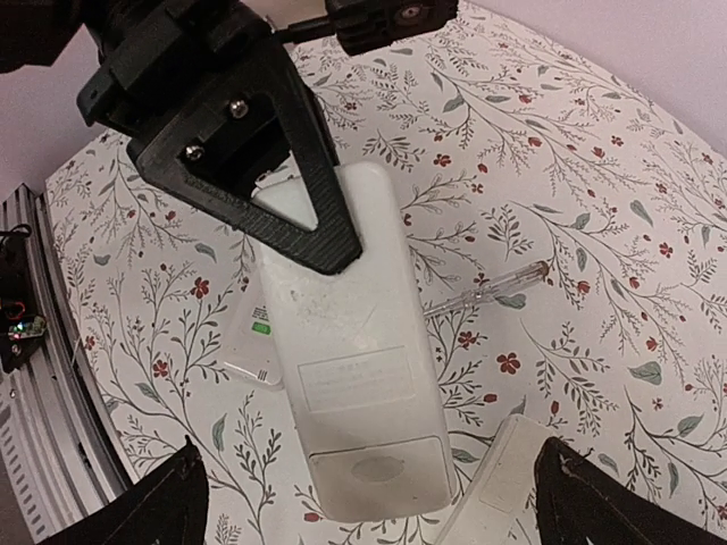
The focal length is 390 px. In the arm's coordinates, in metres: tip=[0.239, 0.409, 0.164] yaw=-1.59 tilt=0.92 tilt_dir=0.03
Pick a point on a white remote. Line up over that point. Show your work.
White remote: pixel (352, 374)
Spot straight below the gripper: (377, 466)
Offset right in the image ~ -0.007 m
Offset up in the image ~ 0.031 m
Image right, in the arm's axes = (cos(yaw), sin(yaw)) = (cos(-1.59), sin(-1.59)) = (-0.019, -1.000)
Image up, in the arm's axes = (-sin(yaw), cos(yaw)) = (1.000, -0.019)
Move = offset right * image right + offset up * image up = -0.007 * (-0.019, -1.000) + 0.031 * (1.000, -0.019) = (0.031, 0.006) m
Goal = tip + move = (0.239, 0.409) + (0.031, 0.006) = (0.270, 0.415) m
Length of the move = sqrt(0.031**2 + 0.006**2) = 0.032 m
Lined up already (within 0.02 m)? 0.032 >= 0.02, so no
